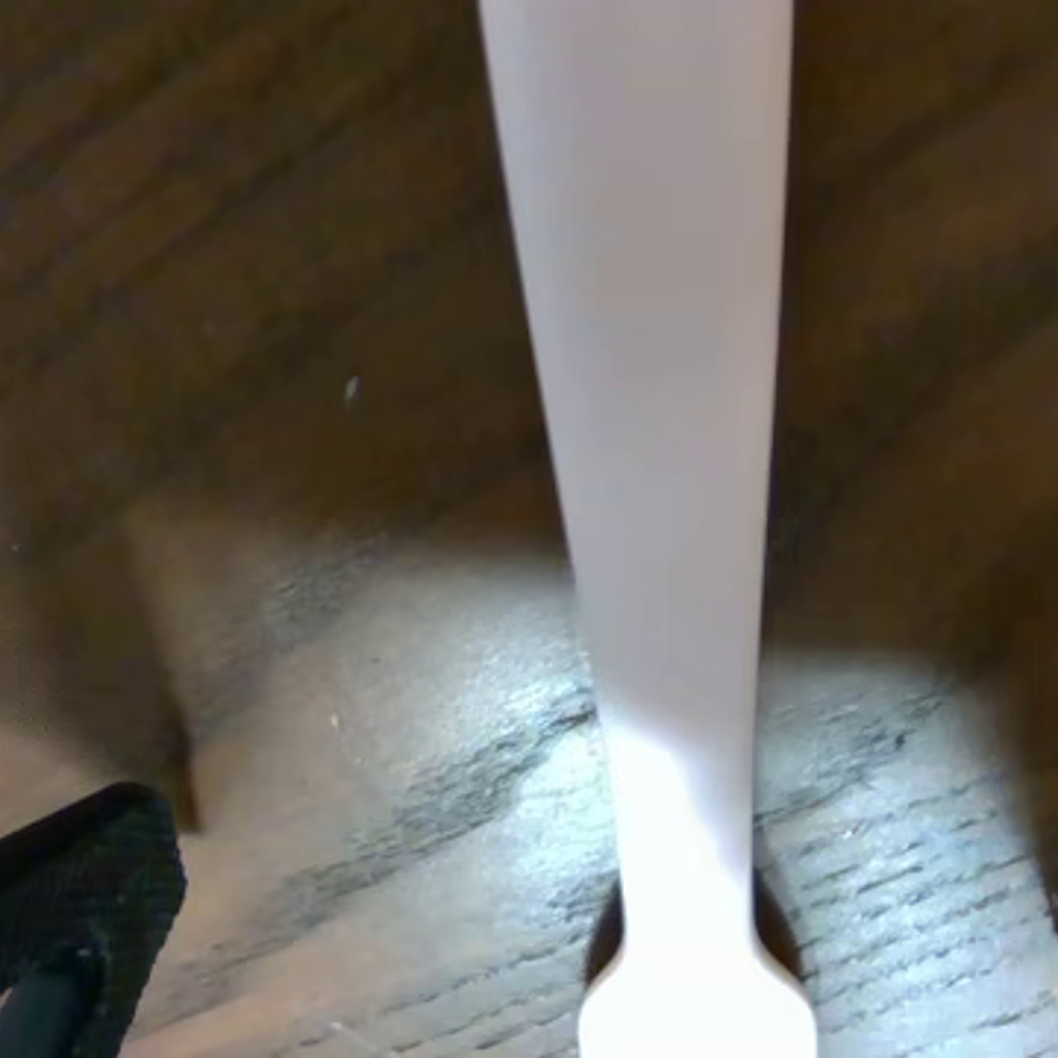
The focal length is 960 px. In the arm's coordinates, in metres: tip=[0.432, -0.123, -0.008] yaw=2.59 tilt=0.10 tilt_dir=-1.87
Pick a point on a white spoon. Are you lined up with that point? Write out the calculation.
White spoon: pixel (639, 83)
Going straight down, the gripper lands at: (613, 857)
Error right in the image ~ 0.003 m
Error up in the image ~ 0.072 m
Image right, in the arm's axes = (cos(yaw), sin(yaw)) = (cos(2.59), sin(2.59)) = (-0.852, 0.524)
Image up, in the arm's axes = (-sin(yaw), cos(yaw)) = (-0.524, -0.852)
Move = error right * image right + error up * image up = 0.003 * (-0.852, 0.524) + 0.072 * (-0.524, -0.852) = (-0.040, -0.060) m
Goal = tip + move = (0.432, -0.123) + (-0.040, -0.060) = (0.392, -0.183) m
Length of the move = sqrt((-0.040)**2 + (-0.060)**2) = 0.072 m
Lined up (within 0.02 m)? 0.072 >= 0.02, so no
